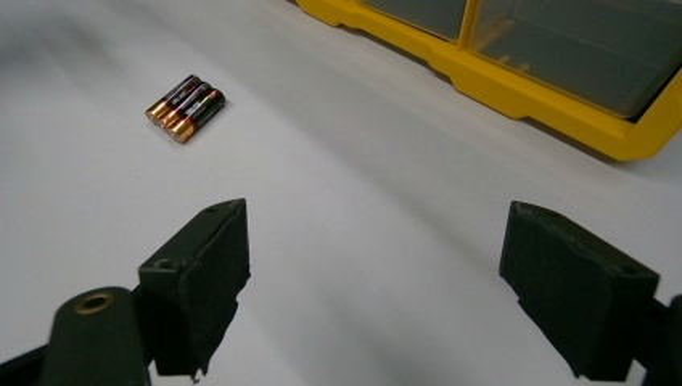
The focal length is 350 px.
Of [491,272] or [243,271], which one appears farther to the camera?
[491,272]

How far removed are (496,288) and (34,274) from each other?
0.255 m

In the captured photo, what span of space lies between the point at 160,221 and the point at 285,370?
12.1 centimetres

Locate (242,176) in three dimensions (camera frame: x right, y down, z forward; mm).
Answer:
(-65, -12, 230)

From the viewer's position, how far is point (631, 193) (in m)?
0.201

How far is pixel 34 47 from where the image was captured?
351 mm

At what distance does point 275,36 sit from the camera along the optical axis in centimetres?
33.1

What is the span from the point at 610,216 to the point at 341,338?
0.163m

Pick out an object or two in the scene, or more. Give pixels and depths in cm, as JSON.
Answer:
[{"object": "batteries", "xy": [184, 108], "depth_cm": 25.5}]

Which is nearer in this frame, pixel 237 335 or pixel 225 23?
pixel 237 335

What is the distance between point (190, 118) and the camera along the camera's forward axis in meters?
0.251

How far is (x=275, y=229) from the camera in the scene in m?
0.205

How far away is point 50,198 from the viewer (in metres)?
0.231

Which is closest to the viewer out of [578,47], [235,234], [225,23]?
[235,234]

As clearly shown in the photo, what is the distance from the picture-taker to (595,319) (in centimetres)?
6.9

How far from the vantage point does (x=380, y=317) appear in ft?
0.559

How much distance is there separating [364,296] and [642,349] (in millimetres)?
122

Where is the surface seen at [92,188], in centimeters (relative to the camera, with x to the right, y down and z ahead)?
(-16.7, -0.4, 23.4)
